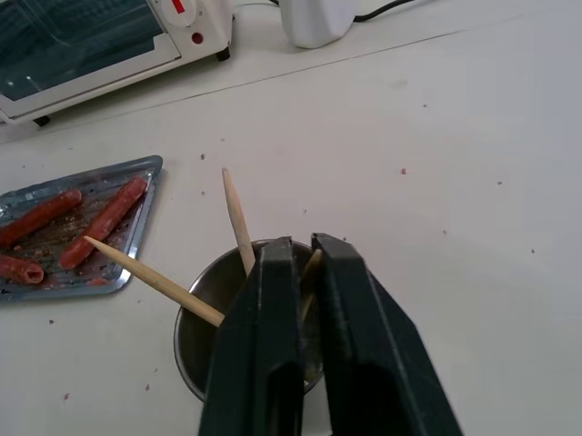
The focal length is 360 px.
[request] Estimate the real-world distance between the spot at (285, 222) and the spot at (155, 78). [millimeters] Use a full sentence.
[reply] The spot at (285, 222) and the spot at (155, 78) sit about 372 millimeters from each other.
[request] Where in the image do you see a wooden skewer, and how far from the camera (in millimeters)?
[reply] (311, 269), 88 millimeters
[request] Is the spot at (406, 38) nearer than 500 millimeters to the camera or not? (yes/no)
[reply] yes
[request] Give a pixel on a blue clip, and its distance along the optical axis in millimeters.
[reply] I'd need a view that shows the blue clip, and this one doesn't.
